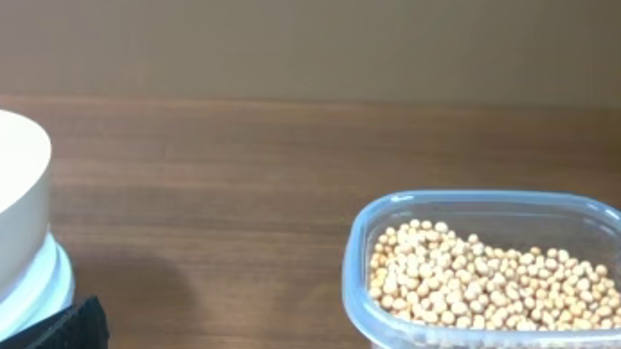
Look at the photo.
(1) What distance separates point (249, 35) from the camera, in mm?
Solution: 609 millimeters
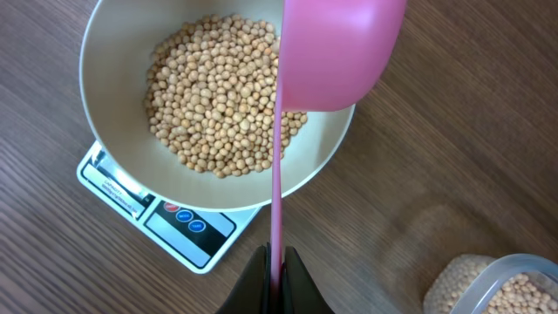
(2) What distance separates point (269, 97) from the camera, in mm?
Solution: 219 millimeters
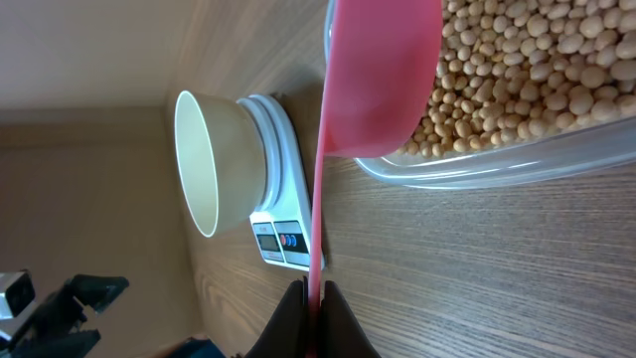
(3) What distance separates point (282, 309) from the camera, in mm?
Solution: 73 millimeters
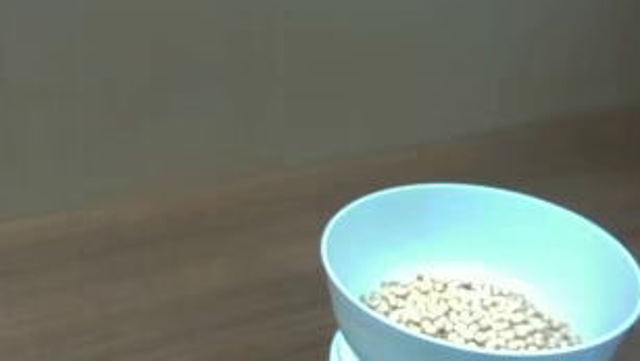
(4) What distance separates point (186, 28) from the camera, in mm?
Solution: 610 millimeters
